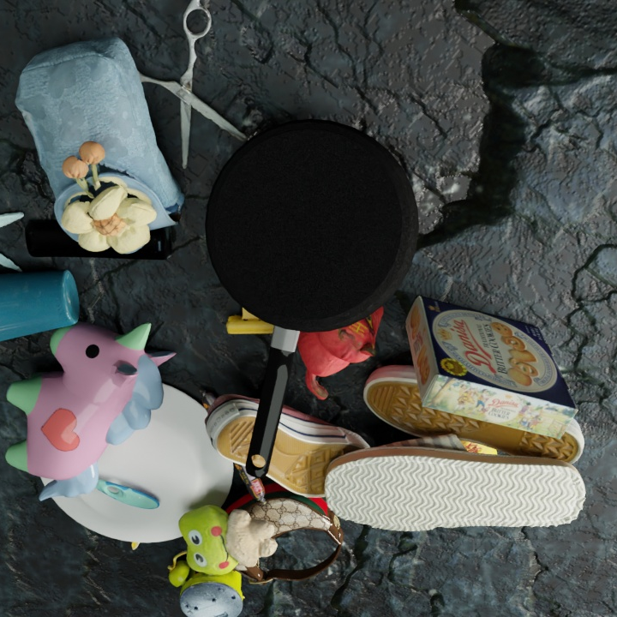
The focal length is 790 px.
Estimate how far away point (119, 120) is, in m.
0.660
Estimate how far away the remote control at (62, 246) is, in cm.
81.5
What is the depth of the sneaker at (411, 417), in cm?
86.7
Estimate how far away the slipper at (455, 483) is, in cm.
85.7
